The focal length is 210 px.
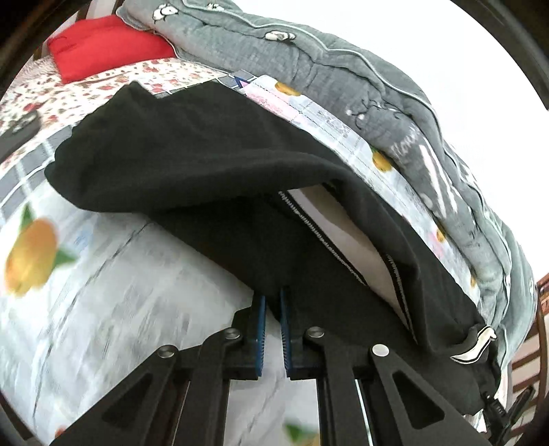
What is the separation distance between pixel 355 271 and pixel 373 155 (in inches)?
13.15

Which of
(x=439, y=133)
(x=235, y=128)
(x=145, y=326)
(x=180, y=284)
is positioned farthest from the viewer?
(x=439, y=133)

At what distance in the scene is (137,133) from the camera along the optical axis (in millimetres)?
118

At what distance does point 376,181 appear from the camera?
13.75 inches

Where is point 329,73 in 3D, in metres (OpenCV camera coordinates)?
(0.128, -0.358, 0.345)

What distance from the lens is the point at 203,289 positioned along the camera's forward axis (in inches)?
4.83

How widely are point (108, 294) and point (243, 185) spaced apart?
10.0 centimetres

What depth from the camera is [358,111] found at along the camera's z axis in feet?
1.18

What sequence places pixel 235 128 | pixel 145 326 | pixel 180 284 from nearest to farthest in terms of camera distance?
pixel 145 326, pixel 180 284, pixel 235 128

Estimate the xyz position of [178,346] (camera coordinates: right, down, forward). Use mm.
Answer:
(-51, 60, 98)

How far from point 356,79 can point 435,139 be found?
0.22 meters

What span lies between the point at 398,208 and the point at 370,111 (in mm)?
210

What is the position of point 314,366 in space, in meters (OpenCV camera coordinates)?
(0.015, 0.046, 0.064)

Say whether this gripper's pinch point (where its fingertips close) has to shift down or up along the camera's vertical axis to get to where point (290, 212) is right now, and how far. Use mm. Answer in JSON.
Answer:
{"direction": "up", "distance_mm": 51}

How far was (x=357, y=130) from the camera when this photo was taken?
1.243 feet

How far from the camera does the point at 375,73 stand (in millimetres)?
321

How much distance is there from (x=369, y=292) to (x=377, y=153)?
0.35m

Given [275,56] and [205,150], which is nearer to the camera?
[205,150]

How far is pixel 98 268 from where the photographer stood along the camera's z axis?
0.10 meters

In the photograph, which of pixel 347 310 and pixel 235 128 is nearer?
pixel 347 310

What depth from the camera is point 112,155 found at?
0.11m

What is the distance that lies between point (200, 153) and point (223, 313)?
108mm

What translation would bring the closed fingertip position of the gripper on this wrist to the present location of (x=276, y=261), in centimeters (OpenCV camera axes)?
(0.3, -2.0, 0.1)

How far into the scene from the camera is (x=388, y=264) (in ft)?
0.42

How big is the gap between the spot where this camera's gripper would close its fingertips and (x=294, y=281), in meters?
0.02

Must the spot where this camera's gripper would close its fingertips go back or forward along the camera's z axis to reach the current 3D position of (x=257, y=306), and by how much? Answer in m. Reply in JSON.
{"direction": "back", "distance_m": 0.022}
